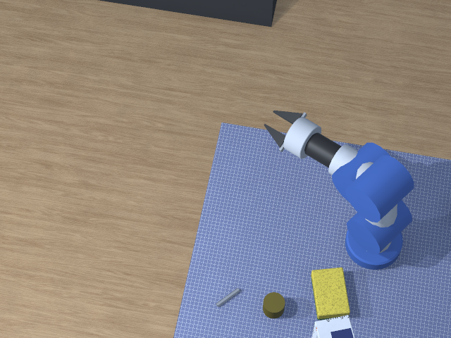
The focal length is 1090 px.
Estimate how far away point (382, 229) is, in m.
2.33
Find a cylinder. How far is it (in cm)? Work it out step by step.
Pixel: (273, 305)
Endpoints: (273, 292), (273, 318)
Size in the image = 318 - 292 = 26 px
Physical size ≈ 5.7 cm
Distance from the camera = focal length · physical size / size in the image = 1090 · 5.7 / 26 = 239.0 cm
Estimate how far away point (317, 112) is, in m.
3.52
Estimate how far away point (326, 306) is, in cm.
238.5
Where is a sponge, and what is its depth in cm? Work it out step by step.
Pixel: (330, 293)
Endpoints: (313, 295), (346, 290)
Size in the image = √((346 - 313)² + (295 - 290)²) = 33 px
Physical size ≈ 7.3 cm
Distance from the camera = focal length · physical size / size in the image = 1090 · 7.3 / 33 = 241.1 cm
